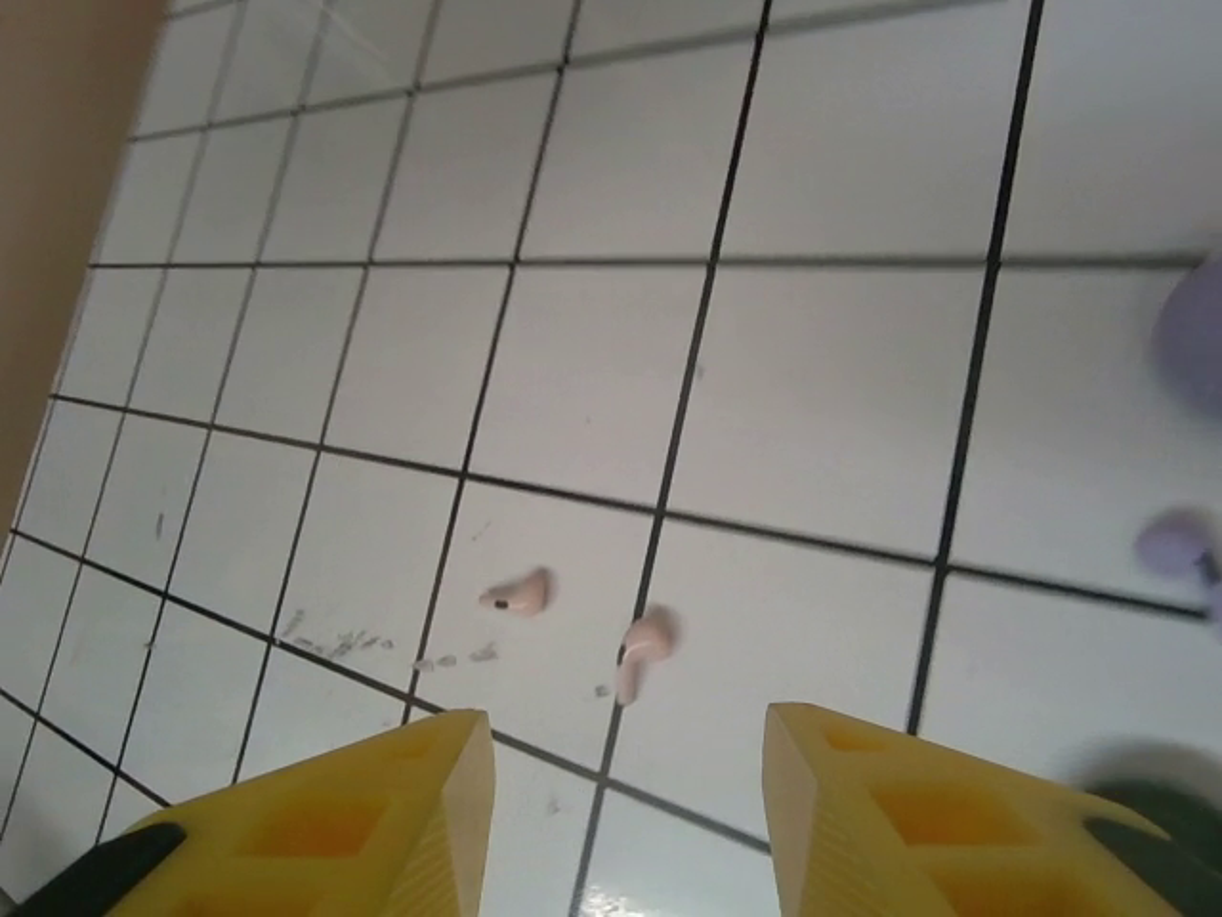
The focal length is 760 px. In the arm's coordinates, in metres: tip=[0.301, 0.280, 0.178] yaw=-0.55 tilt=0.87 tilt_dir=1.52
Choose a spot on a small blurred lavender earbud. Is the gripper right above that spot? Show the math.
Small blurred lavender earbud: pixel (1173, 547)
Where the gripper would land: (893, 699)
Gap right in the image ≈ 0.079 m
Gap up in the image ≈ 0.039 m
Image right, in the arm's axes = (cos(yaw), sin(yaw)) = (cos(-0.55), sin(-0.55)) = (0.853, -0.523)
Image up, in the arm's axes = (-sin(yaw), cos(yaw)) = (0.523, 0.853)
Move = gap right × image right + gap up × image up = 0.079 × (0.853, -0.523) + 0.039 × (0.523, 0.853) = (0.088, -0.008) m
Target = tip + move = (0.301, 0.280) + (0.088, -0.008) = (0.389, 0.272) m
Length of the move = √(0.088² + (-0.008)²) = 0.088 m
Lined up (within 0.02 m)? 0.088 ≥ 0.02, so no
